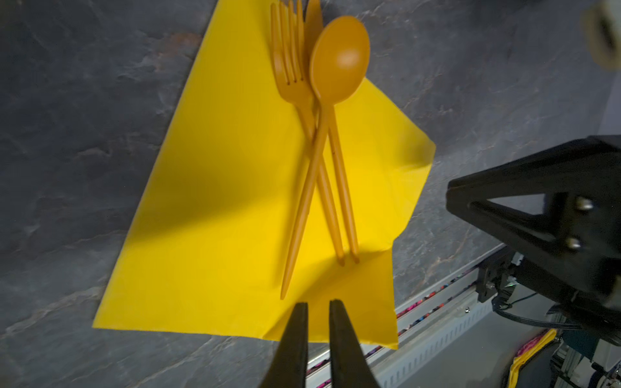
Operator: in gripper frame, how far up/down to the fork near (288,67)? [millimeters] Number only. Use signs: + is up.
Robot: 91
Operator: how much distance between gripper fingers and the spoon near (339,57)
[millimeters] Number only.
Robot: 132
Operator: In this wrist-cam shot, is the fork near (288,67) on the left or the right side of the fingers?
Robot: left
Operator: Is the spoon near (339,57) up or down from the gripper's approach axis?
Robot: up
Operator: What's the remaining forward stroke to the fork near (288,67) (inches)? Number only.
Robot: 3.4
